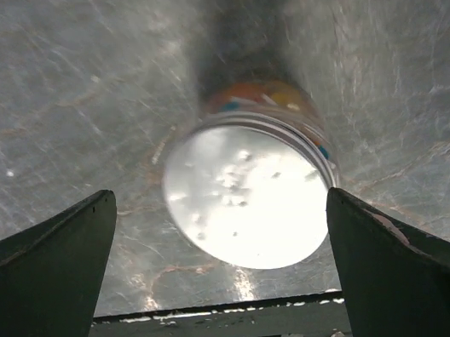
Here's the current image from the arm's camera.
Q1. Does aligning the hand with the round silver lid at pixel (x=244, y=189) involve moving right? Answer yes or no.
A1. yes

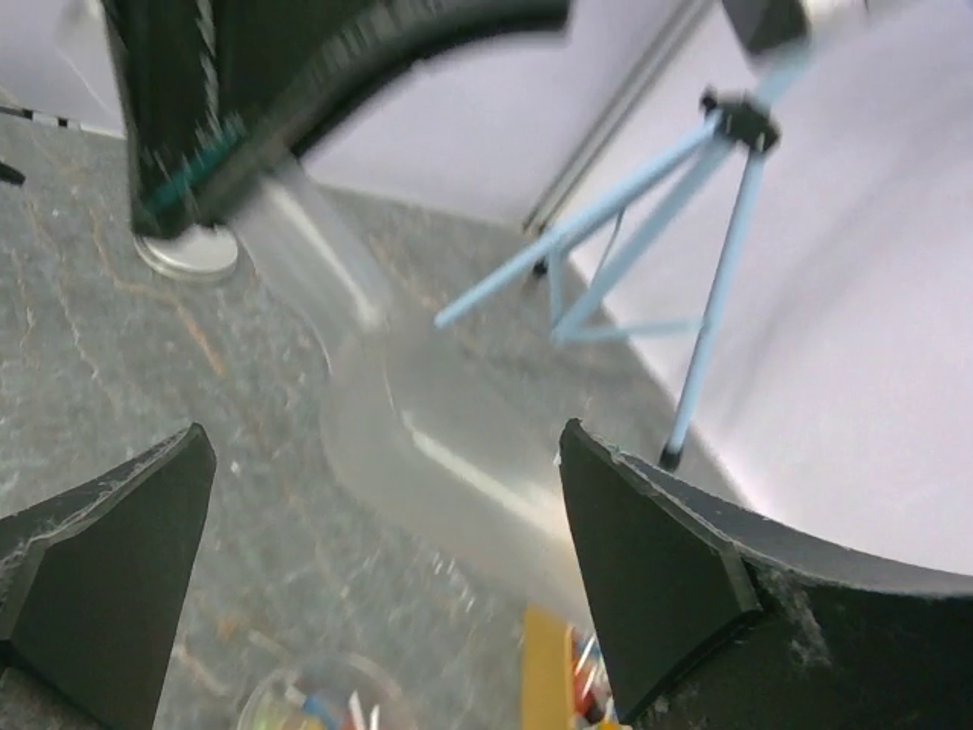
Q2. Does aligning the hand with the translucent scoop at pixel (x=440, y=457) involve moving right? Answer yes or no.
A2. yes

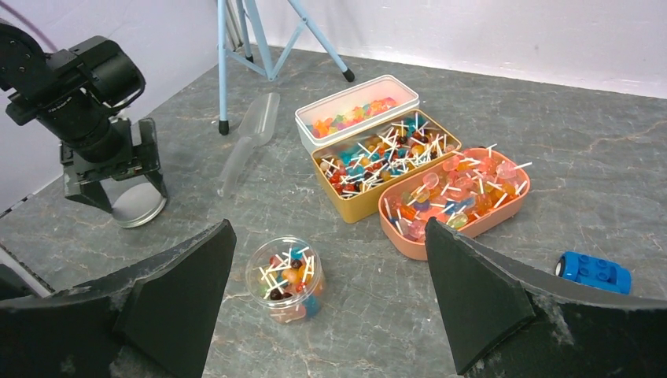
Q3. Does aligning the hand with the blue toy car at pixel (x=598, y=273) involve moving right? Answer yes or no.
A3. yes

